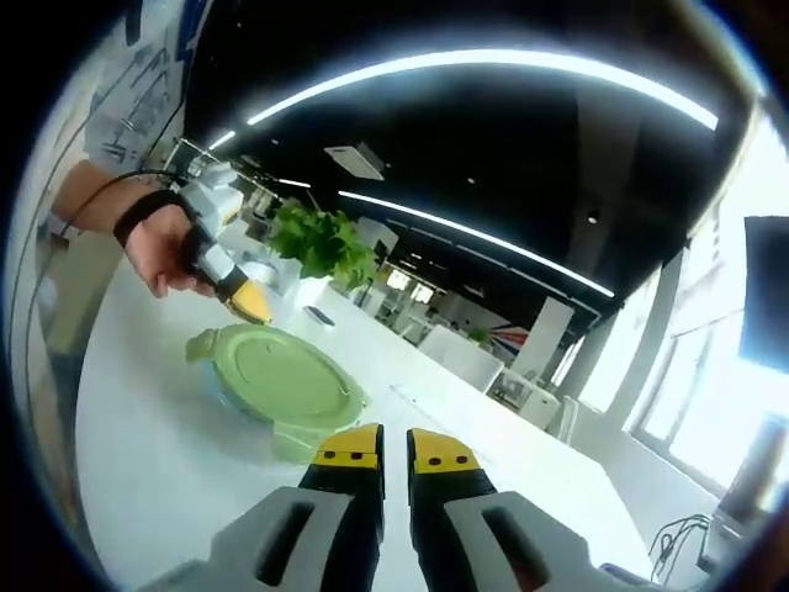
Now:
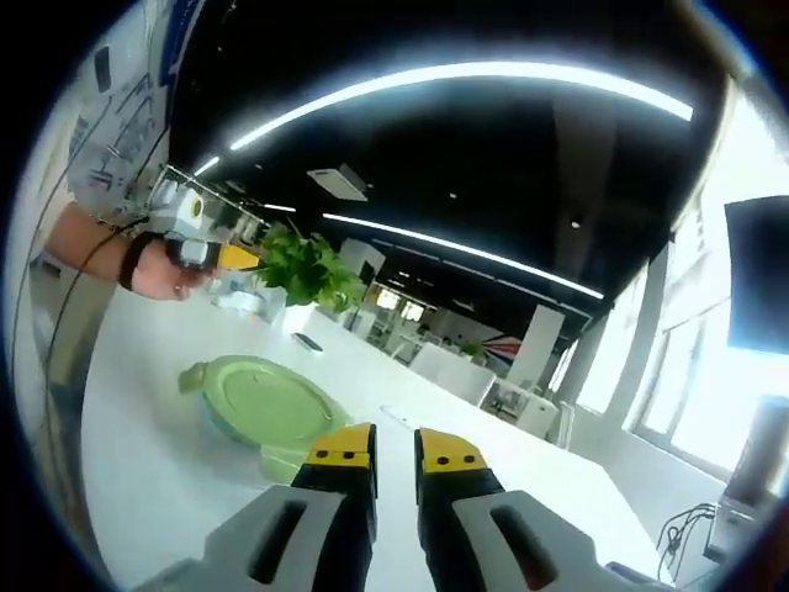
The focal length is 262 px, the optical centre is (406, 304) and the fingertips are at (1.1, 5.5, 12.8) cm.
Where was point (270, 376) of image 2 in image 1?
[284, 346]
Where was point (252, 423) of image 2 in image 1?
[264, 396]
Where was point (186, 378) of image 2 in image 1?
[195, 345]
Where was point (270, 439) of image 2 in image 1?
[283, 414]
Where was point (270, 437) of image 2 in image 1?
[283, 412]
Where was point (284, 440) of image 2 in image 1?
[298, 416]
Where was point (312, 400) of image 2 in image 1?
[327, 373]
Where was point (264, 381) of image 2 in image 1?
[278, 351]
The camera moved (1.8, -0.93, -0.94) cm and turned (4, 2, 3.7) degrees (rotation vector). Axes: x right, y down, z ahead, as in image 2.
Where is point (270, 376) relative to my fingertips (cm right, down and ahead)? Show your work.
In image 1: (284, 346)
Lens distortion: too large to triangulate
Depth by eye ≈ 28.5 cm
Right of the camera ≈ -16.9 cm
Down from the camera ≈ 8.9 cm
Offset = (right, down, depth) - fingertips = (-16.9, 8.9, 28.5) - (1.1, 5.5, 12.8) = (-18.0, 3.4, 15.7) cm
If I closed now, would that point be between the fingertips? no
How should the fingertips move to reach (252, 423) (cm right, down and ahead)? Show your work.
In image 1: (264, 396)
Lens distortion: too large to triangulate
Depth by eye ≈ 17.9 cm
Right of the camera ≈ -13.2 cm
Down from the camera ≈ 10.2 cm
Offset = (right, down, depth) - fingertips = (-13.2, 10.2, 17.9) - (1.1, 5.5, 12.8) = (-14.3, 4.7, 5.1) cm
If I closed now, would that point be between the fingertips? no
